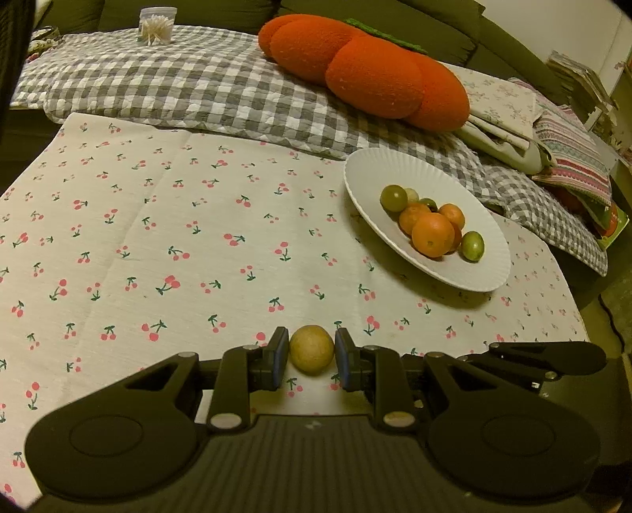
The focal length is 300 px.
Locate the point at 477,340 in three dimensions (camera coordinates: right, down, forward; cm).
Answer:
(15.5, 7.0, 23.9)

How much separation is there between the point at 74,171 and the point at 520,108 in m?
0.824

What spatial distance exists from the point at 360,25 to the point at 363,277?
0.397 metres

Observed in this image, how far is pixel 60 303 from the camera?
5.80 inches

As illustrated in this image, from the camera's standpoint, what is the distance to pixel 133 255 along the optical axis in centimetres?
19.2

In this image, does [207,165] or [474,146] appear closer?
[207,165]

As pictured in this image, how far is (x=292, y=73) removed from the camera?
347 mm

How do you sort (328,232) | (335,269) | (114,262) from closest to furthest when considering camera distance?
1. (114,262)
2. (335,269)
3. (328,232)

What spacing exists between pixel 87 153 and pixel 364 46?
357 millimetres

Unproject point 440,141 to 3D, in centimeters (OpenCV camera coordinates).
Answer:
(20.8, -20.2, 41.5)

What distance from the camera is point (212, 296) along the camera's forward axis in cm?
19.6

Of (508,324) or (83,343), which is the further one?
(508,324)

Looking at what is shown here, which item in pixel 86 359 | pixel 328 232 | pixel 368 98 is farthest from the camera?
pixel 368 98

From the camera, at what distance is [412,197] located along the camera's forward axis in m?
0.304

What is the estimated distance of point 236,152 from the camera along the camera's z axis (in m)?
0.310

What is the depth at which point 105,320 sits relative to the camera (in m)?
0.156

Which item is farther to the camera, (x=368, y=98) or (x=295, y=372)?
(x=368, y=98)

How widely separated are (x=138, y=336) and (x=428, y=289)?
24.4 cm

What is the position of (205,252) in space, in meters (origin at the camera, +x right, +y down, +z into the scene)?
(-0.081, -0.010, 0.216)

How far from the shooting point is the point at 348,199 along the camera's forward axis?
0.312 meters

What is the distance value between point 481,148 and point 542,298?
367 millimetres

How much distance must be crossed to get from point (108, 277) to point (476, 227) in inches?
15.14

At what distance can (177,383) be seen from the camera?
2.89 inches
